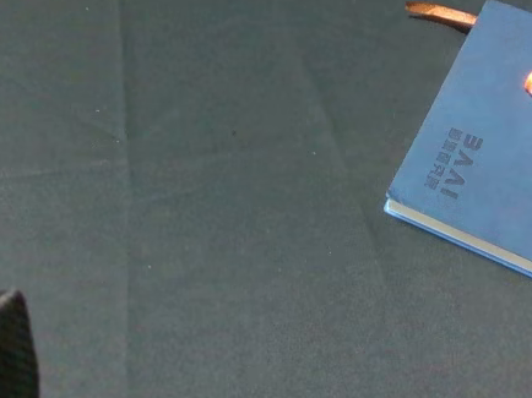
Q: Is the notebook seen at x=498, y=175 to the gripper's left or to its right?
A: Right for the notebook seen at x=498, y=175.
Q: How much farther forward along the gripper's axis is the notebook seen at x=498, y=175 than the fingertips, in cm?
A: About 24.5 cm.
